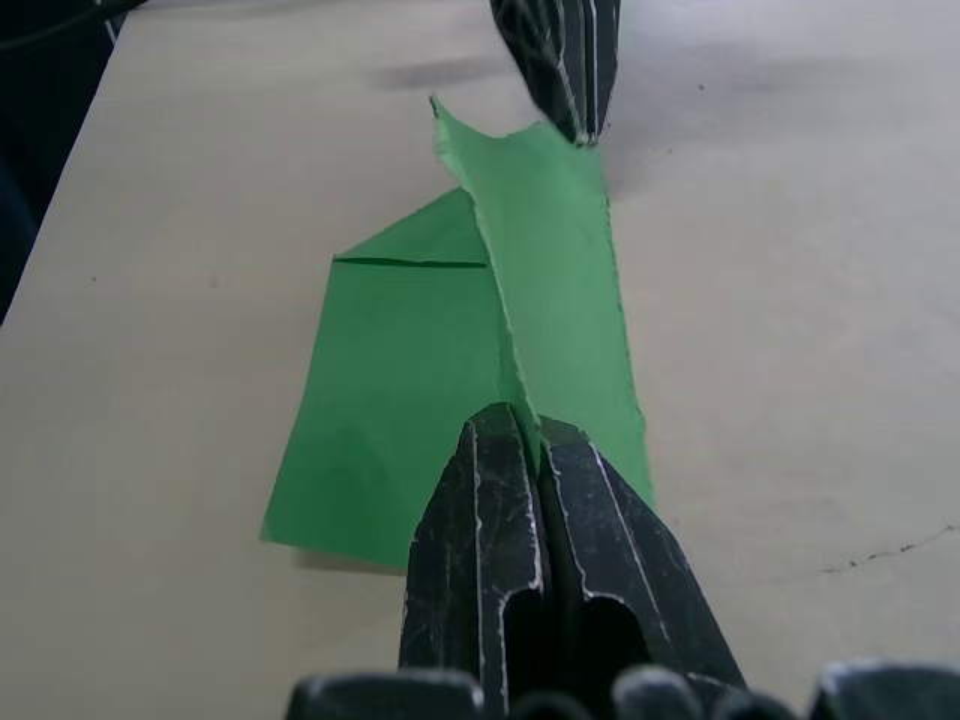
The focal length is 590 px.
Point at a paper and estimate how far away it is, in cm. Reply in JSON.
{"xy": [452, 330], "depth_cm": 14.4}
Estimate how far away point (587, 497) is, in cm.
7.0
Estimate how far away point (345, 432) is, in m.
0.13
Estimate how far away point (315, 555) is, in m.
0.12
